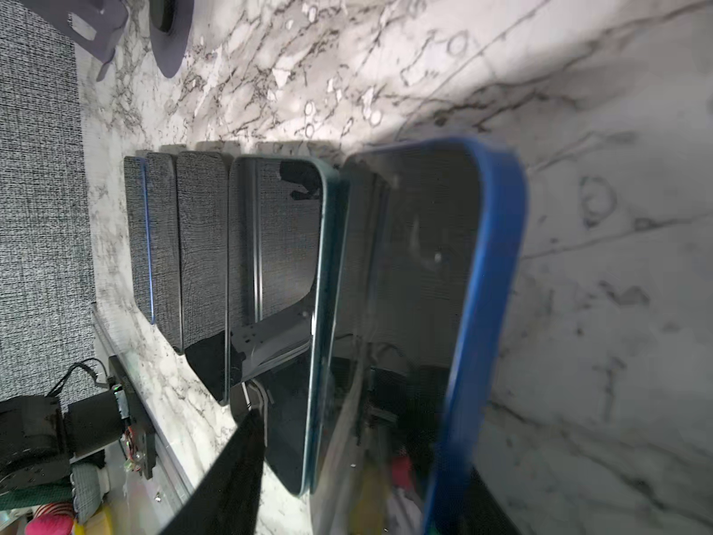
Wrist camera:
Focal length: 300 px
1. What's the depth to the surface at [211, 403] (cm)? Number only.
21.4
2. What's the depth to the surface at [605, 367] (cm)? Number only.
7.3
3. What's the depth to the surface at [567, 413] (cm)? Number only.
7.8
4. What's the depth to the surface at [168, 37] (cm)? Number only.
19.5
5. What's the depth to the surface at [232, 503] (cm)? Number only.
6.8
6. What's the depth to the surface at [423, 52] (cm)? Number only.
8.8
